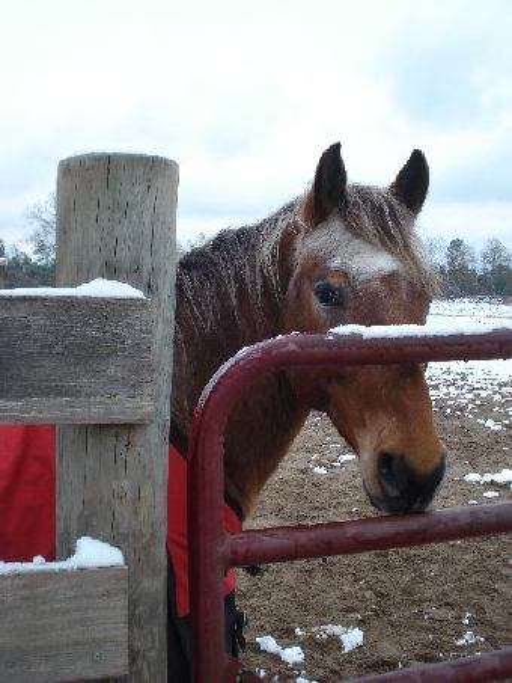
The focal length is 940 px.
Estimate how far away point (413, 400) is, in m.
1.46
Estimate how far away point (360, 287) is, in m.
1.59
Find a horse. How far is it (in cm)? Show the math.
Position in the image: (285, 297)
Opposite edges: (185, 677), (339, 143)
Apparent span = √((339 − 185)² + (677 − 143)²) = 556 px
Actual span ≈ 100.0 cm
Distance from the camera = focal length × actual span / apparent span = 940 × 100.0 / 556 = 169.1 cm
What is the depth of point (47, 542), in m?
1.41
